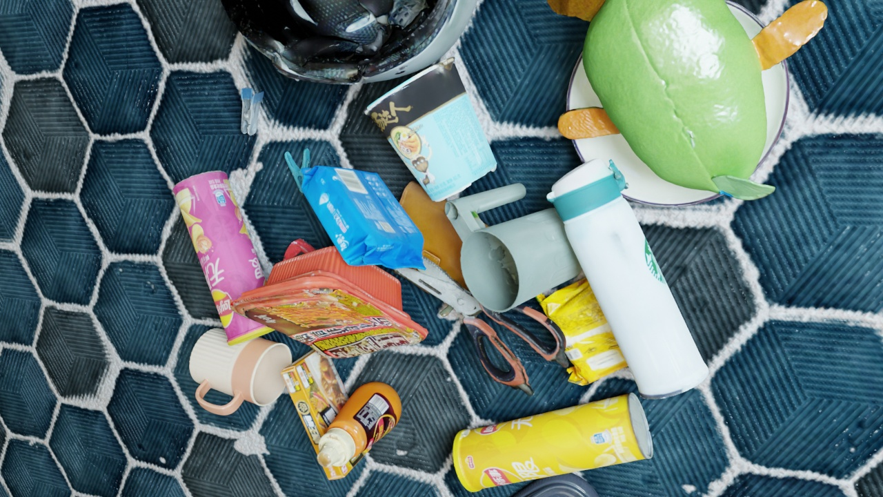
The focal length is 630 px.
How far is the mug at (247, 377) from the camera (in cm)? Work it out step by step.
Opposite edges: (188, 364), (291, 364)
True size parallel to the image plane ≈ 13.4 cm
Size in the image = 291 - 188 = 103 px
Depth = focal length · true size / size in the image = 630 · 13.4 / 103 = 82.0 cm
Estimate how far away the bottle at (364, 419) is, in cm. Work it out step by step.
Opposite edges: (393, 389), (319, 463)
True size parallel to the image plane ≈ 12.6 cm
Size in the image = √((393 - 319)² + (463 - 389)²) = 105 px
Depth = focal length · true size / size in the image = 630 · 12.6 / 105 = 75.6 cm
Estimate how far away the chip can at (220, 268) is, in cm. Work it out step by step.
Opposite edges: (195, 175), (256, 337)
True size parallel to the image plane ≈ 21.9 cm
Size in the image = √((256 - 195)² + (337 - 175)²) = 173 px
Depth = focal length · true size / size in the image = 630 · 21.9 / 173 = 79.8 cm
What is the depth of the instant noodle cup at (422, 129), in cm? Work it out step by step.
Opposite edges: (406, 80), (471, 184)
True size parallel to the image plane ≈ 12.8 cm
Size in the image = √((471 - 406)² + (184 - 80)²) = 123 px
Depth = focal length · true size / size in the image = 630 · 12.8 / 123 = 65.6 cm
